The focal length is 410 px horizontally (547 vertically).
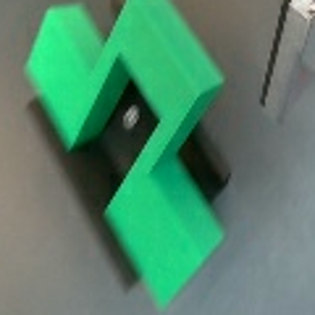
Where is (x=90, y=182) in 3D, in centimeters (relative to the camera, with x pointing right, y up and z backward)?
(-4.6, -1.2, -28.6)

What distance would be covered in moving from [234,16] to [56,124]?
151 millimetres

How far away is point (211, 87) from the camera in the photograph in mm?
227

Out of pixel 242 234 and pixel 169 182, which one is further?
pixel 242 234

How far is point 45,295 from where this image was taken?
308mm

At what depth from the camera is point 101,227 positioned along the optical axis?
272 millimetres

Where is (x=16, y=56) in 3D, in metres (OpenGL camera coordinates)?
(-0.116, 0.063, -0.336)

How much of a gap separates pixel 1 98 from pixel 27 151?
1.64 inches

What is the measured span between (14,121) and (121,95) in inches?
3.54

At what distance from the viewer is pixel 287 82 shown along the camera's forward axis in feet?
0.382

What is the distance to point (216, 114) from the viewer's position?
0.309 meters

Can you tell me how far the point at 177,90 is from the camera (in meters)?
0.224

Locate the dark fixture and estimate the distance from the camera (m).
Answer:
(198,169), 0.287 m

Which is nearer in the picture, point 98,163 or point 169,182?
point 169,182

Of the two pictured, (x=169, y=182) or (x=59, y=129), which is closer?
(x=169, y=182)

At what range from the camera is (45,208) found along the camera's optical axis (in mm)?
317

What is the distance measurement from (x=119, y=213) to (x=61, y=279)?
2.72 inches

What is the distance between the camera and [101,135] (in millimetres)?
311
